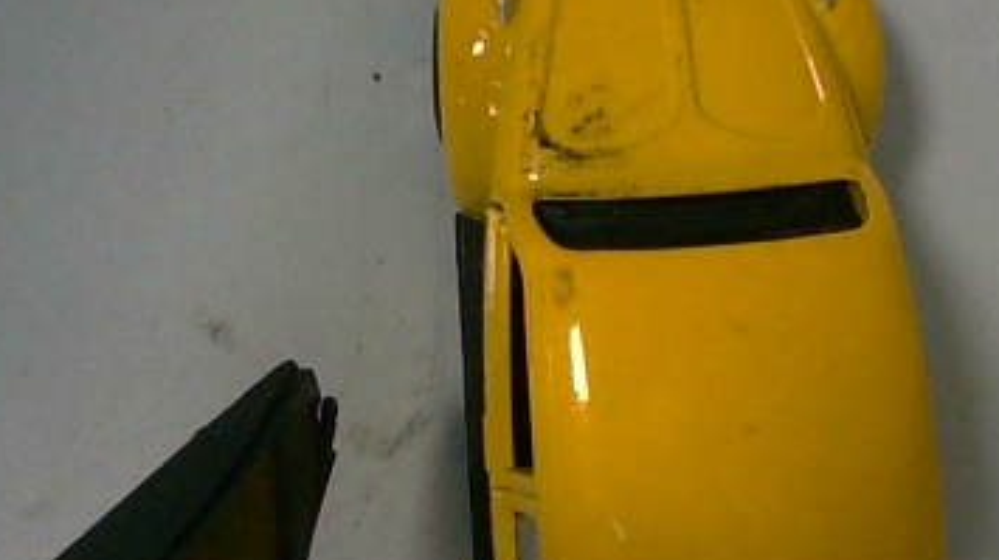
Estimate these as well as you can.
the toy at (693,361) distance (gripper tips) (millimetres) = 6
